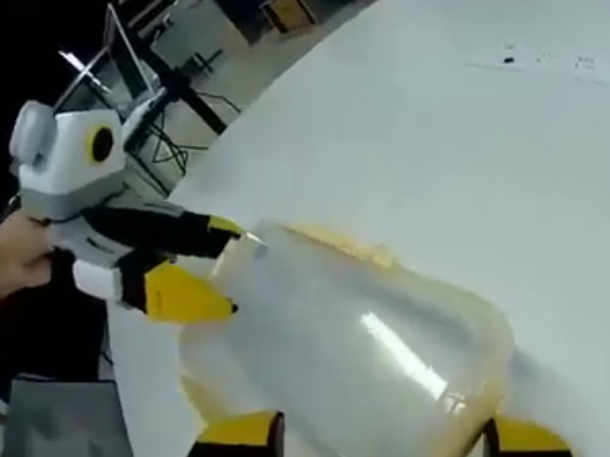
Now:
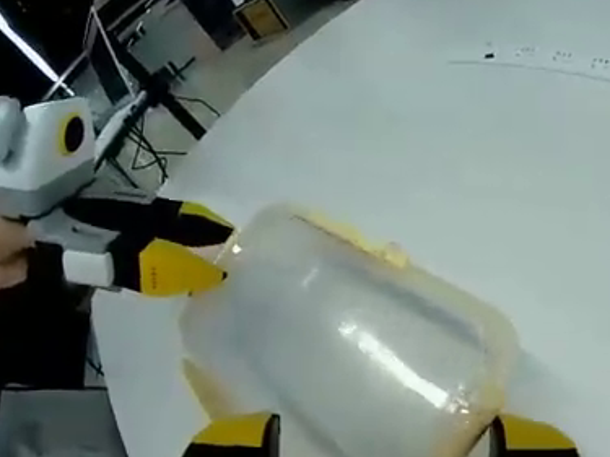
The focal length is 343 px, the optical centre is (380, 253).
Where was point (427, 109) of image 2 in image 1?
[441, 116]
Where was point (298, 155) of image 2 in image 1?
[310, 159]
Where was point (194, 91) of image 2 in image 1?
[220, 83]
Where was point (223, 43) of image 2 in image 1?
[251, 36]
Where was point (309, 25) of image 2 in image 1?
[337, 20]
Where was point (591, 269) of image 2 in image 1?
[597, 300]
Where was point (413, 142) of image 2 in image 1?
[425, 151]
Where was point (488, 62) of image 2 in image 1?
[507, 67]
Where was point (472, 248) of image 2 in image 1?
[475, 269]
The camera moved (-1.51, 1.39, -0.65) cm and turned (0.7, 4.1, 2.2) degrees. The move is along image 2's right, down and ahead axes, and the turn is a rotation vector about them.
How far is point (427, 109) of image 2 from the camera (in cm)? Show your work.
Same point in image 1: (441, 116)
Lens distortion: too large to triangulate
Depth by eye ≈ 31.3 cm
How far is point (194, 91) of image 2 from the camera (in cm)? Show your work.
Same point in image 1: (220, 83)
Lens distortion: too large to triangulate
Depth by eye ≈ 412.3 cm
